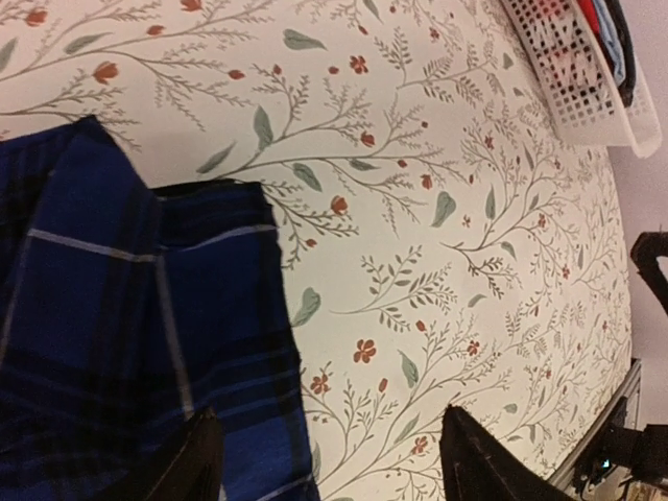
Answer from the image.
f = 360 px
Query: Camera-to-spot at (415, 133) range in millimeters? Roughly is fine.
Result: 255
Query: Find the depth of the spot at (562, 265). In millimeters, please. Roughly is fine.
Result: 341
Query: Who's farther from the camera here, the spot at (469, 331) or the spot at (104, 224)?
Result: spot at (469, 331)
Query: Depth reading at the spot at (297, 241) in millimeters? Roughly is fine.
Result: 206
Query: please estimate depth for the spot at (572, 113)
In millimeters, please. Roughly is fine.
Result: 324
